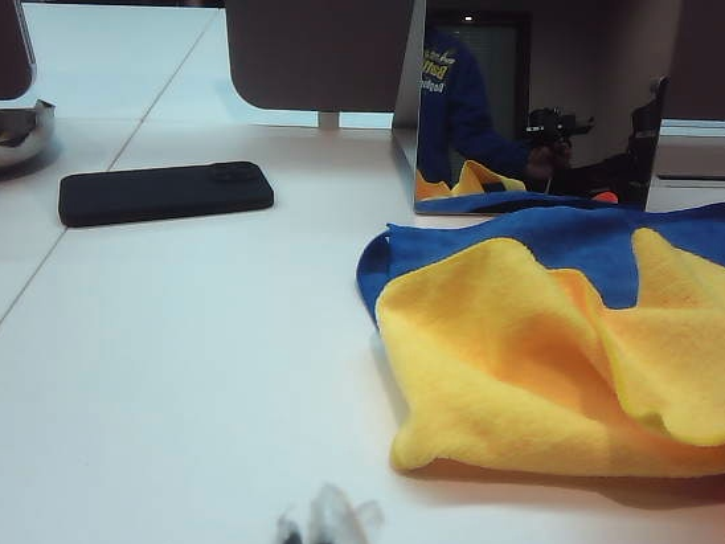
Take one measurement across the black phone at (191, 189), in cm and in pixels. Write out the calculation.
Actual size ~ 15.9 cm
Edges: (59, 202), (267, 183)
Apparent size = sqrt((267 - 59)**2 + (202 - 183)**2) = 209 px
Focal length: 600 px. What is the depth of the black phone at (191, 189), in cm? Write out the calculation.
Distance from the camera = focal length * actual size / apparent size = 600 * 15.9 / 209 = 45.6 cm
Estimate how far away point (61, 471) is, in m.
0.26
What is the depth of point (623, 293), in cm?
39.3
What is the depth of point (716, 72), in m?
0.65
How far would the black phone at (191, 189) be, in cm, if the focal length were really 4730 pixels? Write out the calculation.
Distance from the camera = focal length * actual size / apparent size = 4730 * 15.9 / 209 = 359.8 cm
